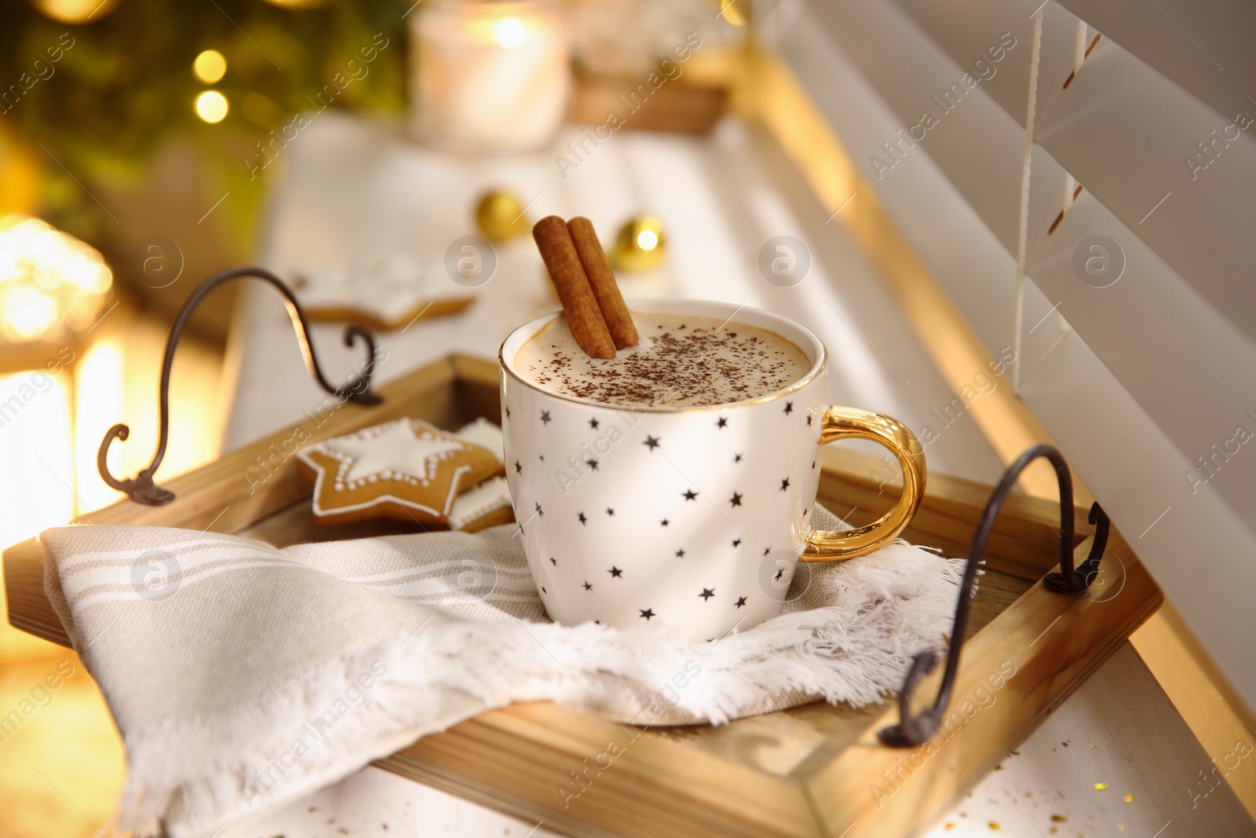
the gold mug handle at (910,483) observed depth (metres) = 0.42
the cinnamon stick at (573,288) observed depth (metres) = 0.44
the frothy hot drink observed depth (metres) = 0.43
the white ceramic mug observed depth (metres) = 0.39
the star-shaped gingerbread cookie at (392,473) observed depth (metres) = 0.49
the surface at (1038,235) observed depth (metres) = 0.46
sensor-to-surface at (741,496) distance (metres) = 0.40
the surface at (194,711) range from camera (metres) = 0.37
